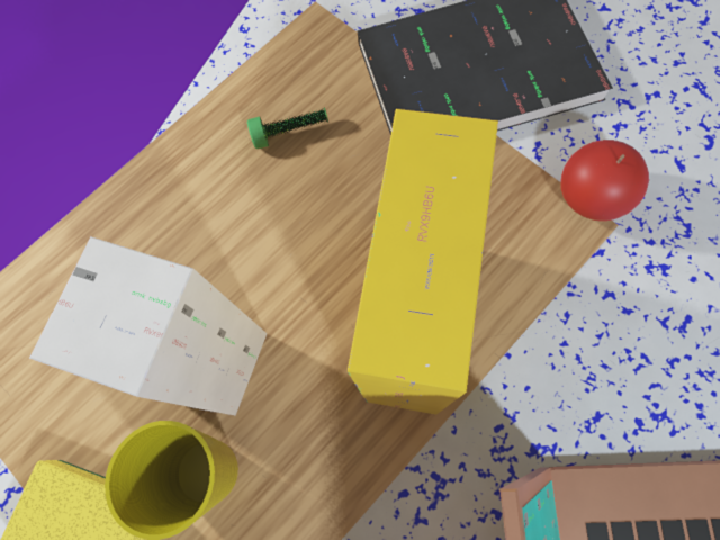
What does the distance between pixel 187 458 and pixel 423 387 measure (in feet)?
0.890

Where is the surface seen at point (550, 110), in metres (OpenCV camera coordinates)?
(0.191, -0.160, 0.541)

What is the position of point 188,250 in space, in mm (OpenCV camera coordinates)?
(-167, -19, 526)

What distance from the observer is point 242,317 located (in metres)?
0.418

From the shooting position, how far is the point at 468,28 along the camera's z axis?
1.847 feet

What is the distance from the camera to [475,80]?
0.543 m

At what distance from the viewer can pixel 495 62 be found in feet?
1.798

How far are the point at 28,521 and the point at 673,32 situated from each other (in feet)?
2.494

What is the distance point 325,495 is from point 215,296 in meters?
0.205

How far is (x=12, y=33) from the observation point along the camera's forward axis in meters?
1.719

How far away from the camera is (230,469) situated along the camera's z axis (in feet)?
1.384

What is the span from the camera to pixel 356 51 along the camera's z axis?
58.7 cm

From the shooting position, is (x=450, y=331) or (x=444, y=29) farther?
(x=444, y=29)

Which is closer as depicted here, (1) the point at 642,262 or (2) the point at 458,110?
(1) the point at 642,262

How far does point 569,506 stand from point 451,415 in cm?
11.3

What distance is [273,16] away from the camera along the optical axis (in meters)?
0.609

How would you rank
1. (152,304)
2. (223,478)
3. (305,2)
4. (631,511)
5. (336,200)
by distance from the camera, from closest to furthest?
(152,304), (223,478), (631,511), (336,200), (305,2)
